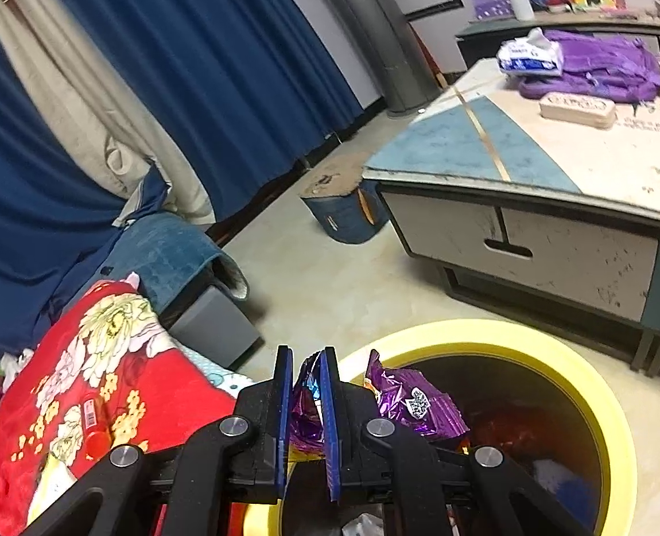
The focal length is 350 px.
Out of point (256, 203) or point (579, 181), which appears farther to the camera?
point (256, 203)

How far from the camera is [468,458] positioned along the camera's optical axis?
2.64 inches

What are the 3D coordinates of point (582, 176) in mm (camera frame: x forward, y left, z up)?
(407, -374, 134)

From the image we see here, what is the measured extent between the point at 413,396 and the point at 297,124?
2.06 m

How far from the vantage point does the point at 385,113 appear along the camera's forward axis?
221.7 centimetres

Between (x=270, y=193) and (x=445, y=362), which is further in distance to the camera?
(x=270, y=193)

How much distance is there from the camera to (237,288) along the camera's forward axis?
3.659ft

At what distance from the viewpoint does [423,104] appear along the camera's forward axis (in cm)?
200.9

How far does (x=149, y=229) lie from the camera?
1184 mm

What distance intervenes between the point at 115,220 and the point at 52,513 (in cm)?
174.4

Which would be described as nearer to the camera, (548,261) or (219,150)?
(548,261)

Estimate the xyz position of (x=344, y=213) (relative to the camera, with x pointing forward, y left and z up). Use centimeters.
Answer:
(125.1, -5.3, 19.4)

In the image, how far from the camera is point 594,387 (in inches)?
6.73

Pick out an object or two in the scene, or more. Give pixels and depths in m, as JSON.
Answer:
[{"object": "purple foil wrapper", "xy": [409, 403], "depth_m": 0.116}]

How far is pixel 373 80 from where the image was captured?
2168mm

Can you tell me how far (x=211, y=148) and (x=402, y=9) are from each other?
1.50m

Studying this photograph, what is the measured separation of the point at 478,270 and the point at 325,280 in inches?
25.63

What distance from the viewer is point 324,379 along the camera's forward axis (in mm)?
101
